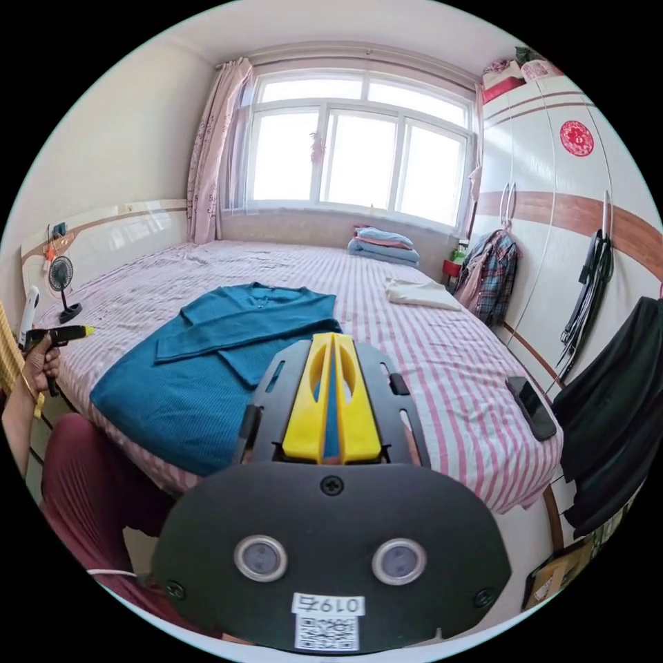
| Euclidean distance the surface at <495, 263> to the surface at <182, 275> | 2.5 m. |
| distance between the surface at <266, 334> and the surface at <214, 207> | 2.8 m. |
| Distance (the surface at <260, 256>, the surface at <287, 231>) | 1.0 m. |
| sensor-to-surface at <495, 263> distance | 1.3 m. |
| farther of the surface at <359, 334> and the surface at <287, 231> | The surface at <287, 231>. |
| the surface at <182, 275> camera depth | 1.1 m. |
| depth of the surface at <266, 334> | 0.6 m. |
